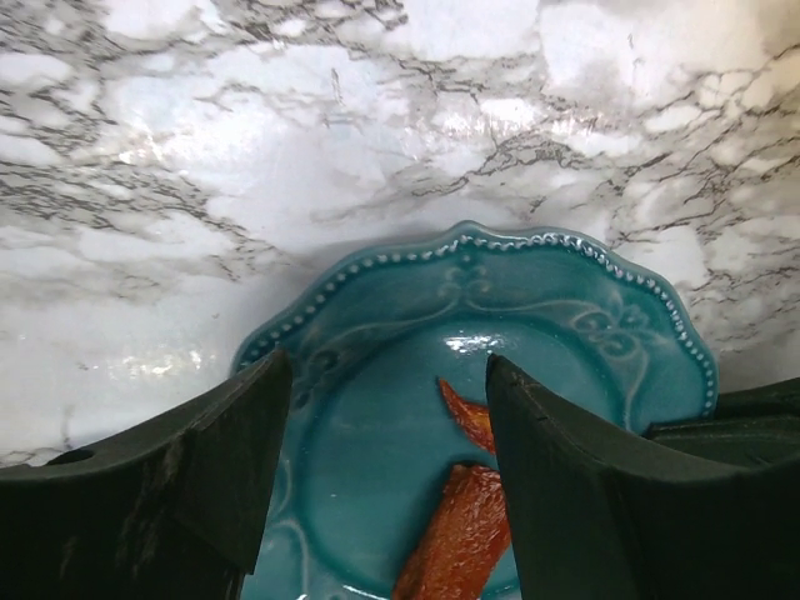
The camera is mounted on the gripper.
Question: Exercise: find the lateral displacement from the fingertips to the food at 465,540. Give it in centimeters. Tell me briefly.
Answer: Probably 3.0 centimetres to the right.

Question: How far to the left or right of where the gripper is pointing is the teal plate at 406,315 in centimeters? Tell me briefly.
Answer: Roughly 0.8 centimetres to the right for the teal plate.

